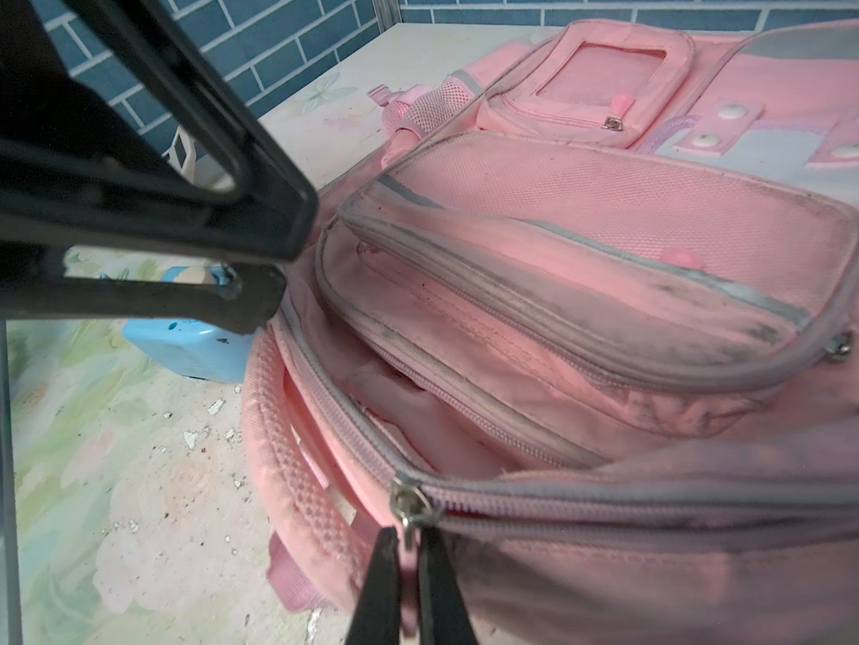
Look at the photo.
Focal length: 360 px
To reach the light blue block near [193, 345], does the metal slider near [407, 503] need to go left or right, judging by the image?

Left

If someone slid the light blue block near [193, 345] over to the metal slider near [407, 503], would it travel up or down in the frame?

Down

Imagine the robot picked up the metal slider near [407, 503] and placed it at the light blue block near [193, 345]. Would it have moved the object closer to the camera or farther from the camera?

Farther

